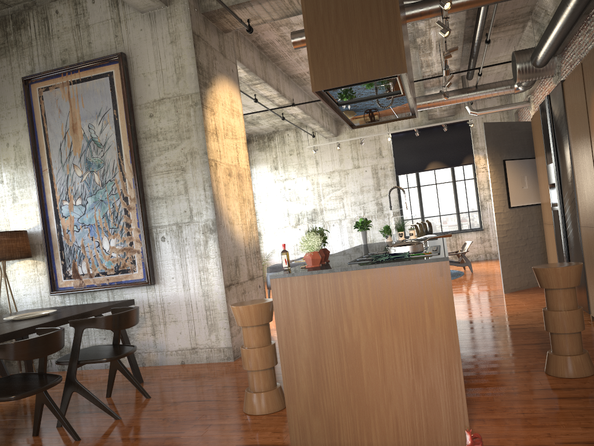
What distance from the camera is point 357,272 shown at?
352 centimetres

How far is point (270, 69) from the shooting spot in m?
10.8

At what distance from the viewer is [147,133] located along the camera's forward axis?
6.87 m

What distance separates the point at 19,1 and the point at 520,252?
9103 mm

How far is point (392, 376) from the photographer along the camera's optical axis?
3.49m

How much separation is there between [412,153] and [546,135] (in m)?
9.24

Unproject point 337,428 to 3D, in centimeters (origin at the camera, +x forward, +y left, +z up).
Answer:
(361, -29, -133)

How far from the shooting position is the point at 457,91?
12323 millimetres

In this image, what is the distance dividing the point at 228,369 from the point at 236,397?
48.3 inches

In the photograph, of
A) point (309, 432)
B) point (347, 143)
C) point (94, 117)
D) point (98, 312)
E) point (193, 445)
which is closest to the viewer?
point (309, 432)

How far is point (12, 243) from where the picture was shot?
6.89m

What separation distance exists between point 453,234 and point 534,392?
41.9 ft

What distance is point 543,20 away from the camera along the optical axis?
33.0 ft

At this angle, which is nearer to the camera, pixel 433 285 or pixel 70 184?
pixel 433 285

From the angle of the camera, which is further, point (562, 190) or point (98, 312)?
point (562, 190)

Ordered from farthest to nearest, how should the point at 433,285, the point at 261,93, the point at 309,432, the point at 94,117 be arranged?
the point at 261,93, the point at 94,117, the point at 309,432, the point at 433,285

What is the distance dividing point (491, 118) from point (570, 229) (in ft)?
33.4

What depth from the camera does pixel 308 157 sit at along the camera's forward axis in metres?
17.8

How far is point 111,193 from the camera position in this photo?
6986 millimetres

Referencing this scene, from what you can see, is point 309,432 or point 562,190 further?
point 562,190

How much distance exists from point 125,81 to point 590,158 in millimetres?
5742

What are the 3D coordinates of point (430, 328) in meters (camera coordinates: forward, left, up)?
(3.41, -0.88, -0.59)

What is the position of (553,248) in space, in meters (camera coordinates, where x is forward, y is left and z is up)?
(8.19, -4.09, -0.15)
